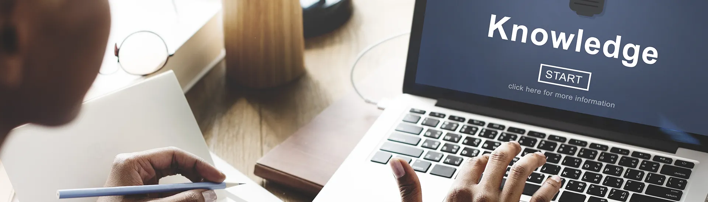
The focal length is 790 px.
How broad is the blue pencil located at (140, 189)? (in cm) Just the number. 0.6
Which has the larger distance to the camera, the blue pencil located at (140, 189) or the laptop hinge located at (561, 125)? laptop hinge
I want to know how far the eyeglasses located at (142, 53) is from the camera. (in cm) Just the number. 86.0
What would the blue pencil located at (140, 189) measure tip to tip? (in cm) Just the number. 15.7
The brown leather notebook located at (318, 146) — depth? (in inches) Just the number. 33.5
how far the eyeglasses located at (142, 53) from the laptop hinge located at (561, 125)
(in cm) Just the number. 44.9
